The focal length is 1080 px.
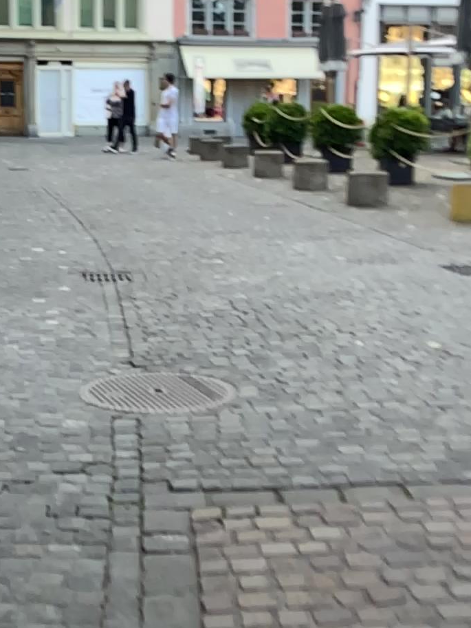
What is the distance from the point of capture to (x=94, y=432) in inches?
166

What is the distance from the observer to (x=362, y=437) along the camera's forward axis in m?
4.19

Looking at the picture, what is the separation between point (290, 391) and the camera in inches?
189

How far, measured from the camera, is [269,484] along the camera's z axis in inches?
145

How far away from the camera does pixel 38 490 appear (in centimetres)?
361

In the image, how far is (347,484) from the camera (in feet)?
12.1
